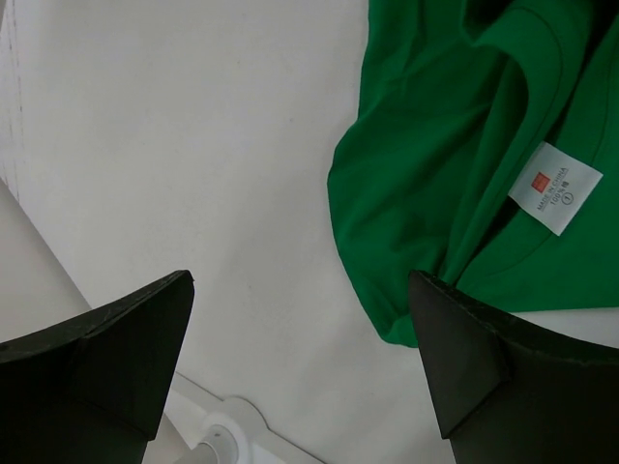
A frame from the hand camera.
Give your best guess for how wide the white neck label at (553, 186) is. In inches, please. Just the number.
=> 1.2
I'm trying to tell which is farther from the camera, the fabric at (469, 81) or the white neck label at (553, 186).
=> fabric
